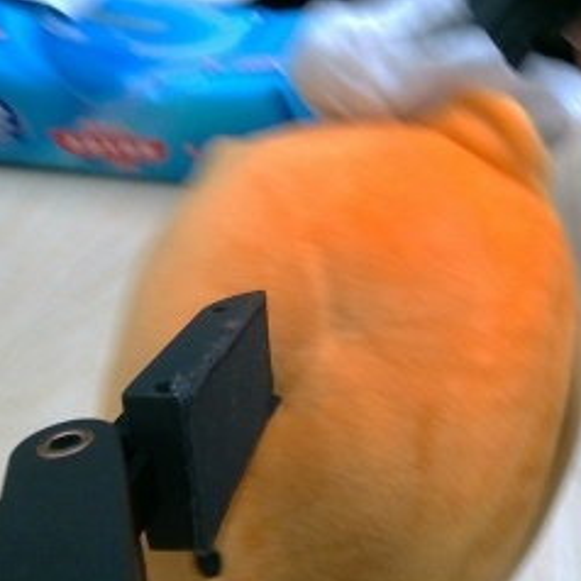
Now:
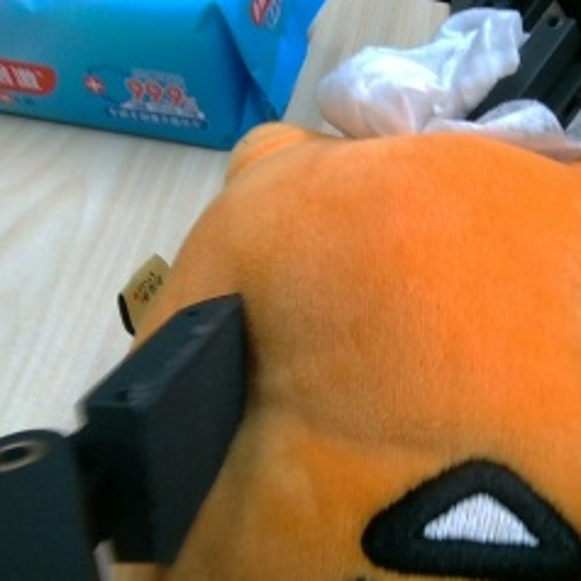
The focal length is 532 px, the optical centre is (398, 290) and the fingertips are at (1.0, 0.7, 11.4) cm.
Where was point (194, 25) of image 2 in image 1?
[262, 102]
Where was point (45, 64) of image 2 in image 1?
[159, 139]
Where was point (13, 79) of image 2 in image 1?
[138, 151]
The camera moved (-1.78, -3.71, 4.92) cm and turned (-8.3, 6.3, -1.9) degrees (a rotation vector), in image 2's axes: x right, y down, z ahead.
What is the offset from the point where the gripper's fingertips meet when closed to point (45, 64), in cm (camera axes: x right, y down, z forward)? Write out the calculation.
Match in image 1: (159, 139)
Lens distortion: small
Without the rotation = (159, 139) rotated by (8.3, -6.3, 1.9) degrees = (75, 29)
Disparity in y = 29 − 64 = -35 px
Pixels from centre = 29 − 290 = -261 px
Depth = (focal length × move down − pixels from centre × move ahead) ÷ disparity = (532 × (-3.71) − (-261) × 4.92) ÷ (-35) = (-1973.72 − (-1284.12)) ÷ (-35) = -689.6 ÷ (-35) = 19.7 cm
Right of the camera ≈ -13.2 cm
Down from the camera ≈ -8.5 cm
Offset = (right, down, depth) − fingertips = (-13.2, -8.5, 19.7) − (1.0, 0.7, 11.4) = (-14.2, -9.2, 8.3) cm
Would closing now pinch that exact spot? no
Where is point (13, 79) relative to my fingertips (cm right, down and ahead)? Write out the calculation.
Match in image 1: (138, 151)
Lens distortion: small
Without the rotation = (138, 151) rotated by (8.3, -6.3, 1.9) degrees = (51, 42)
Disparity in x = 51 − 13 = 38 px
Pixels from centre = 51 − 398 = -347 px
Depth = (focal length × move right − pixels from centre × move ahead) ÷ disparity = (532 × (-1.78) − (-347) × 4.92) ÷ 38 = (-946.96 − (-1707.24)) ÷ 38 = 760.28 ÷ 38 = 20.0 cm
Right of the camera ≈ -14.6 cm
Down from the camera ≈ -8.1 cm
Offset = (right, down, depth) − fingertips = (-14.6, -8.1, 20.0) − (1.0, 0.7, 11.4) = (-15.6, -8.8, 8.6) cm
Would closing now pinch that exact spot? no
